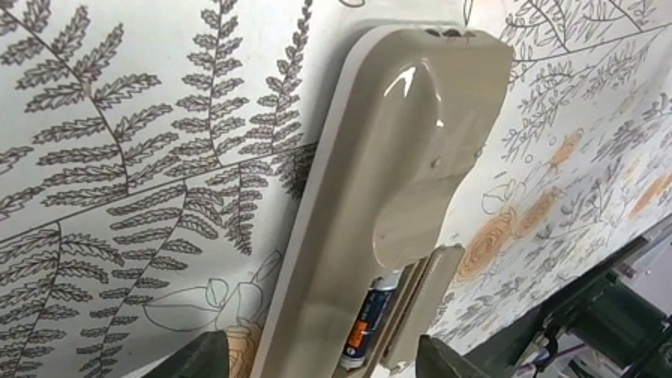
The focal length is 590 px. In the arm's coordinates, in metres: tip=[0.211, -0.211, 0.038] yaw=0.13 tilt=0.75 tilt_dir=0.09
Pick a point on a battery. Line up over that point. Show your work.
Battery: pixel (384, 287)
Where the gripper would land: (314, 340)
Offset right in the image ≈ 0.023 m
Offset up in the image ≈ 0.003 m
Image right, in the arm's axes = (cos(yaw), sin(yaw)) = (cos(0.13), sin(0.13)) = (0.992, 0.130)
Image up, in the arm's axes = (-sin(yaw), cos(yaw)) = (-0.130, 0.992)
Move = offset right · image right + offset up · image up = 0.023 · (0.992, 0.130) + 0.003 · (-0.130, 0.992) = (0.022, 0.006) m
Goal = tip + move = (0.211, -0.211) + (0.022, 0.006) = (0.233, -0.205) m
Length of the move = √(0.022² + 0.006²) = 0.023 m
Lined up to begin with (within 0.02 m)? 0.023 ≥ 0.02, so no
